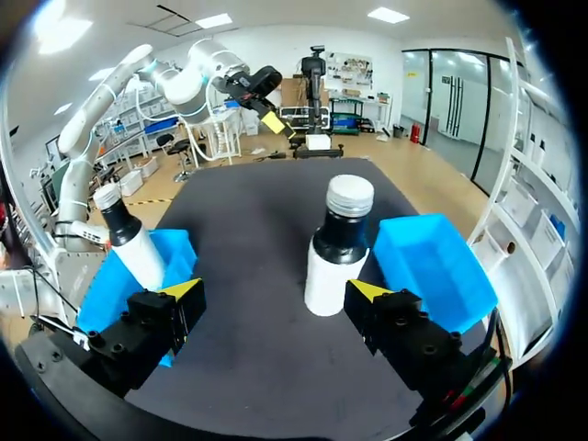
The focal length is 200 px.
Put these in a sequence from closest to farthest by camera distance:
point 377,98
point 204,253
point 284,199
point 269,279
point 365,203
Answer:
point 365,203, point 269,279, point 204,253, point 284,199, point 377,98

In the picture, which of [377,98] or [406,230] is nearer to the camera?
[406,230]

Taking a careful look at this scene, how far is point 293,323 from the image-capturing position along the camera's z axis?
245 millimetres

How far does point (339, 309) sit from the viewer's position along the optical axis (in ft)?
0.807

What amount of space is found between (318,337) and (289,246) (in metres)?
0.182

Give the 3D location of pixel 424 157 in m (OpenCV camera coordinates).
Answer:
(2.458, -1.003, 2.616)

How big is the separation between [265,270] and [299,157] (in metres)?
2.262

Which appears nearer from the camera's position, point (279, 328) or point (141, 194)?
point (279, 328)

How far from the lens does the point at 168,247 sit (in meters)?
0.315

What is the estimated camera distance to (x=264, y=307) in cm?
26.8

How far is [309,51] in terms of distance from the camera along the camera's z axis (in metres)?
2.906

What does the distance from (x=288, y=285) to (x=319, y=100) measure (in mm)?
2421

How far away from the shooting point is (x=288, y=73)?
319.3 centimetres

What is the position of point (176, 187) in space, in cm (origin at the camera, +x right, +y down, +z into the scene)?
(-130.1, -33.4, 211.0)

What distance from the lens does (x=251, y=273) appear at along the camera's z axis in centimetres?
32.0

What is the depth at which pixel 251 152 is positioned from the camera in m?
2.873

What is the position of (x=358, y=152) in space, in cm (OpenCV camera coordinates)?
(114.0, -94.3, 268.8)

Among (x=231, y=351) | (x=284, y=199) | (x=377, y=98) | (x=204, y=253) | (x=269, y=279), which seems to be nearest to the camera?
(x=231, y=351)

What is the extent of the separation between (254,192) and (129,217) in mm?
349

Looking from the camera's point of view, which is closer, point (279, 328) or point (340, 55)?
point (279, 328)

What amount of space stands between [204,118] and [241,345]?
1.881 ft

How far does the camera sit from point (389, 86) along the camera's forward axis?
3.308 m

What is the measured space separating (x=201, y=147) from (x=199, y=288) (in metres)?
2.929
